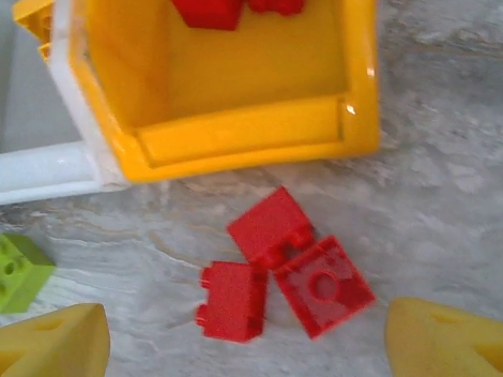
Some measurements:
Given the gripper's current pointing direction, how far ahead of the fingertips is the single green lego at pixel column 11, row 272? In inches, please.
~4.2 in
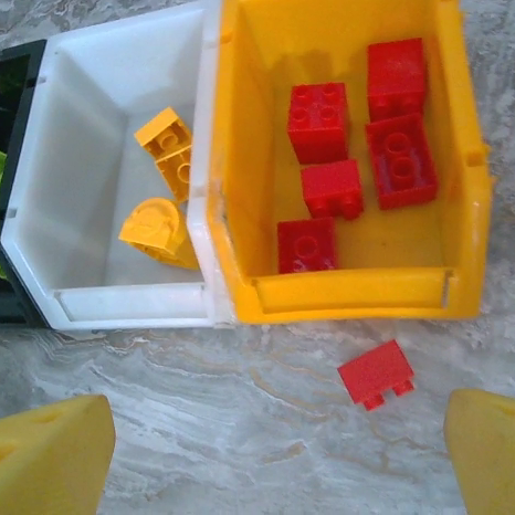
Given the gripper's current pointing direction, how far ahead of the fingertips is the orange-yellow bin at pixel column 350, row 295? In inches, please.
~4.4 in
